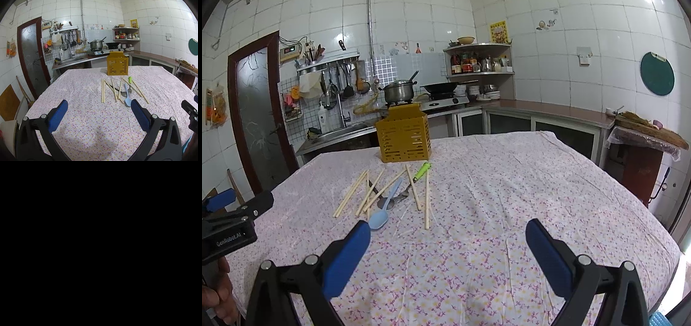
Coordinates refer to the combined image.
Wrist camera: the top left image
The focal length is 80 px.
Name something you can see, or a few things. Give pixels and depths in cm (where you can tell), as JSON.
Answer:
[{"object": "yellow slotted utensil holder", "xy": [117, 65], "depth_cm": 51.9}, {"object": "light blue spoon", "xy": [127, 98], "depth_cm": 31.0}, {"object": "metal spoon", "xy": [122, 92], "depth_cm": 36.1}, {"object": "brown door", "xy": [31, 55]}, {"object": "green-handled fork", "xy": [129, 82], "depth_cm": 42.6}]

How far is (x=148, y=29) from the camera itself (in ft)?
4.35

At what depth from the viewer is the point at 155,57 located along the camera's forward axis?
1055 mm

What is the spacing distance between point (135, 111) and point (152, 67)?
0.75m

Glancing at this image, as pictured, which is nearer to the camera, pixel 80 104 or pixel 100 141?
pixel 100 141

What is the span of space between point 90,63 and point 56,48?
840 millimetres

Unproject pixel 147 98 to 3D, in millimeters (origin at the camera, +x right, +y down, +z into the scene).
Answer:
(224, 92, 295)

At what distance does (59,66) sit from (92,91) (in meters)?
0.84

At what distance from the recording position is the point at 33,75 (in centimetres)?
126.9

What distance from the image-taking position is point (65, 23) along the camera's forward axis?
1.19 meters

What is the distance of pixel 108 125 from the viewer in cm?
21.3

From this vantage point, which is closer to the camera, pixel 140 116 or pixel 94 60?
pixel 140 116

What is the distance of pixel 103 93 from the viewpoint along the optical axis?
14.41 inches

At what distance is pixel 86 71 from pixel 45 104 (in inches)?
17.35

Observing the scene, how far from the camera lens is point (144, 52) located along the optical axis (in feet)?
5.43

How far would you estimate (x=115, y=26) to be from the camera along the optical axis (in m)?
1.67

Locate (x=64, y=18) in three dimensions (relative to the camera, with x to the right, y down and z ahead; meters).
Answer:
(-0.728, -1.302, 1.126)

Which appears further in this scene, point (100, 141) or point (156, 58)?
point (156, 58)
